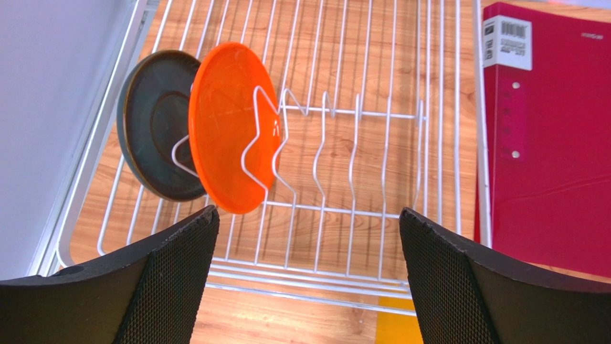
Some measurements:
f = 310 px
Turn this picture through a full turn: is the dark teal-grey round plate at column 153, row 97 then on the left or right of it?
Left.

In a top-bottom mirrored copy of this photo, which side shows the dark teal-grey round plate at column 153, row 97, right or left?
Left.

